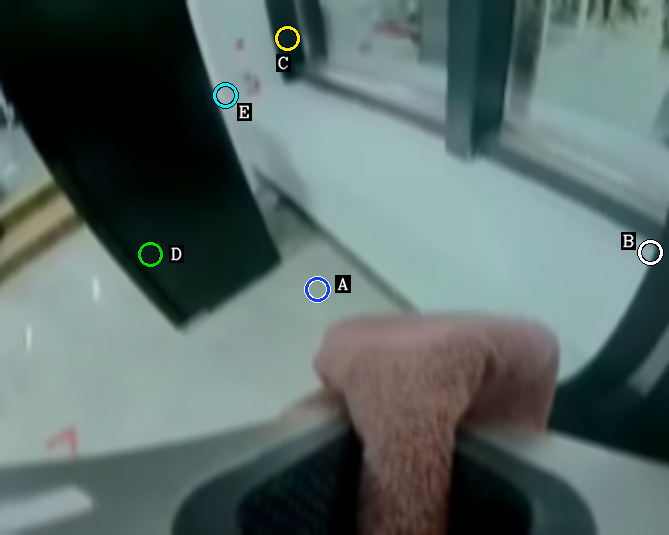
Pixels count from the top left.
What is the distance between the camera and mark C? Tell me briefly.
1.185 m.

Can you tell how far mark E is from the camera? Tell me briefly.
1.180 m or so.

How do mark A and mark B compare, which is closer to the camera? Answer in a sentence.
Mark B is in front.

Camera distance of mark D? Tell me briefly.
Around 0.855 m.

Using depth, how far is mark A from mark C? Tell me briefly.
1.003 m or so.

